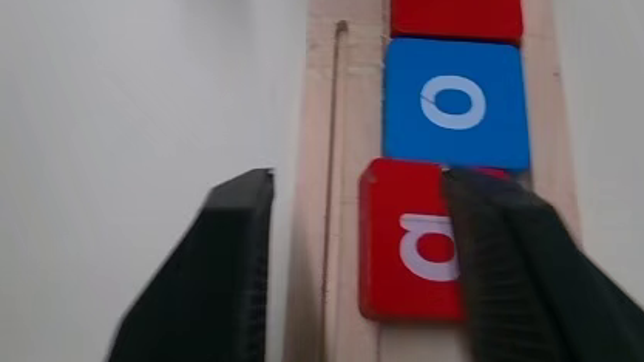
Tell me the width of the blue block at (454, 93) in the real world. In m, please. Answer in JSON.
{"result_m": 0.028}
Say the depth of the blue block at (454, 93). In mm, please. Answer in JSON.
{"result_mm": 120}
